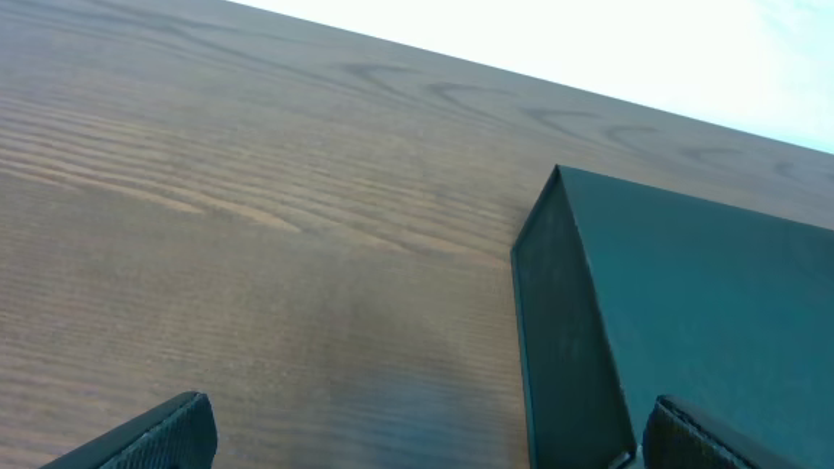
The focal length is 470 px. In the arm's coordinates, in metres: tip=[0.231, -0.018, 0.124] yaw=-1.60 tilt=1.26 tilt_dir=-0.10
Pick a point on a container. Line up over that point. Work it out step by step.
Container: at (713, 324)
Going straight down, the gripper lands: below the picture
Offset right in the picture ~ 0.148 m
Offset up in the picture ~ 0.087 m
Picture right, in the arm's axes = (cos(yaw), sin(yaw)) = (cos(-1.60), sin(-1.60)) = (-0.029, -1.000)
Picture up, in the arm's axes = (-sin(yaw), cos(yaw)) = (1.000, -0.029)
Move = offset right * picture right + offset up * picture up = 0.148 * (-0.029, -1.000) + 0.087 * (1.000, -0.029) = (0.083, -0.151) m
Target = tip + move = (0.231, -0.018) + (0.083, -0.151) = (0.314, -0.169) m
Length of the move = sqrt(0.083**2 + (-0.151)**2) = 0.172 m
Lined up to begin with (within 0.02 m)? 0.172 >= 0.02, so no
